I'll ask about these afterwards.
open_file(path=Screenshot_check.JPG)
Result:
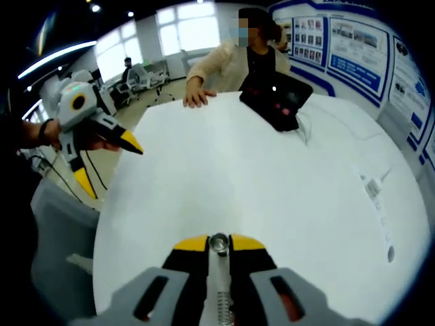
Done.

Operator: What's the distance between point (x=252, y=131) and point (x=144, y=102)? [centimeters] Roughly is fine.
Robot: 325
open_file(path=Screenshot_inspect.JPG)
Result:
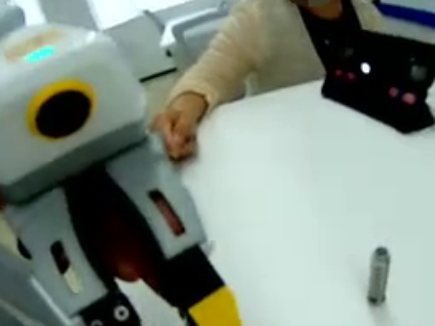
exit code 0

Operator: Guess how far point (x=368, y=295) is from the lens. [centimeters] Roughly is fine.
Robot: 25
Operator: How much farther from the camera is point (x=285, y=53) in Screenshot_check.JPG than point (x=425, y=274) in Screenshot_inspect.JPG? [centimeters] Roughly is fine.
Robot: 200
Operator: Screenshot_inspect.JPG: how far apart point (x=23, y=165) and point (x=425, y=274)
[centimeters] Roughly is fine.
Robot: 30
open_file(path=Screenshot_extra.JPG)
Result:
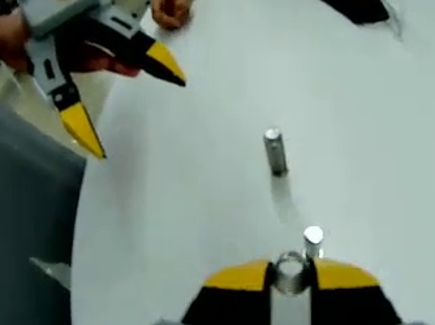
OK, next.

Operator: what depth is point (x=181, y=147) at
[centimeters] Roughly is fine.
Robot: 30
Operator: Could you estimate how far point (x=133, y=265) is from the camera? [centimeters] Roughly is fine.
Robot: 24
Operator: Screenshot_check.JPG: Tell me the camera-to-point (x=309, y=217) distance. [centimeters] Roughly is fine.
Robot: 18
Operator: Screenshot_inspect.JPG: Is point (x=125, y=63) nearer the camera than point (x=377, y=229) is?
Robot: Yes.
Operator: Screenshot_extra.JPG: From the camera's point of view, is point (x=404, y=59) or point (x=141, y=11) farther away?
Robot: point (x=141, y=11)
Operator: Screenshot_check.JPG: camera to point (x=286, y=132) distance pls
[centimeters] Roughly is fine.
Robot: 32
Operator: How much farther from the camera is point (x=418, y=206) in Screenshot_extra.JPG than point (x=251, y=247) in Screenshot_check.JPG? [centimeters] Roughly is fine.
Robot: 11
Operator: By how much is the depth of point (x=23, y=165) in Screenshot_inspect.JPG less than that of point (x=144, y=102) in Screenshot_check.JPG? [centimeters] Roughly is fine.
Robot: 254
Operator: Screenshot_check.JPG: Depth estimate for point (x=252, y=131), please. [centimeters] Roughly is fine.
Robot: 33
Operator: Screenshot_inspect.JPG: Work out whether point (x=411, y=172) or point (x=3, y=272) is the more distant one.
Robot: point (x=411, y=172)
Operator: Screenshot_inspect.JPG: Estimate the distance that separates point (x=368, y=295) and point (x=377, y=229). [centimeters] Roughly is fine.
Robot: 9
